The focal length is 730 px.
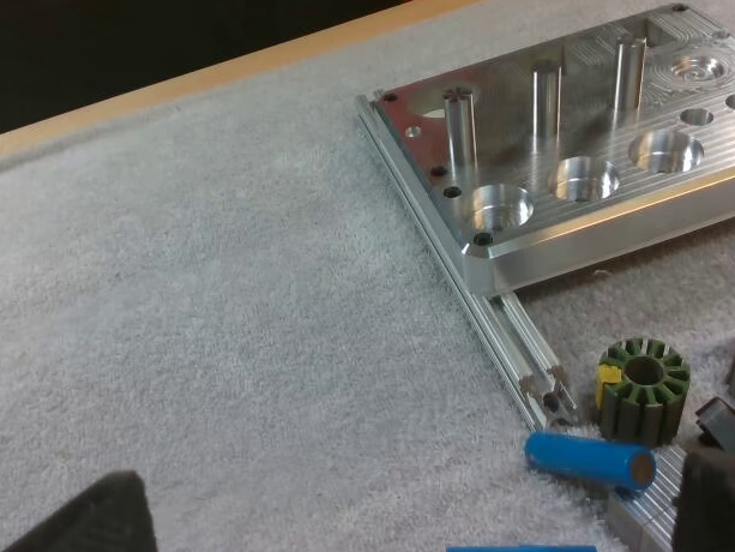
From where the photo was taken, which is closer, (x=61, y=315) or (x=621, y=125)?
(x=621, y=125)

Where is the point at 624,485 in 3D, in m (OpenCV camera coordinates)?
(0.103, 0.084, 0.292)

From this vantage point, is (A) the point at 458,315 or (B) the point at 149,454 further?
(A) the point at 458,315

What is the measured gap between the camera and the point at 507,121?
0.447m

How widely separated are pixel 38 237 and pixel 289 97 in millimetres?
223

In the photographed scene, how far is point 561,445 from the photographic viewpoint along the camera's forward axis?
318 millimetres

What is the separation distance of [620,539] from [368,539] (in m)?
0.109

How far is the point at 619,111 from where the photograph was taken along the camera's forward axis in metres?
0.436

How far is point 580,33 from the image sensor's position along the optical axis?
50.4 cm

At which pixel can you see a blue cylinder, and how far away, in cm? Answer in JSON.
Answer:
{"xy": [588, 460], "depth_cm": 30.4}

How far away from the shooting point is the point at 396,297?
43.2 cm

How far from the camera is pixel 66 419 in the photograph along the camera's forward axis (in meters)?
0.405

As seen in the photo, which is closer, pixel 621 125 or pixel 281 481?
pixel 281 481

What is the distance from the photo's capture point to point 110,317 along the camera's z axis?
45.9cm

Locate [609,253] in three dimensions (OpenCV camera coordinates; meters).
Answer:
(0.132, -0.012, 0.396)

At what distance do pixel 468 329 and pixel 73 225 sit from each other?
30.4 centimetres

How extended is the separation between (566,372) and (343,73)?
0.355 meters

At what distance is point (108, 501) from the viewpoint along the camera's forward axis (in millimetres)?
82
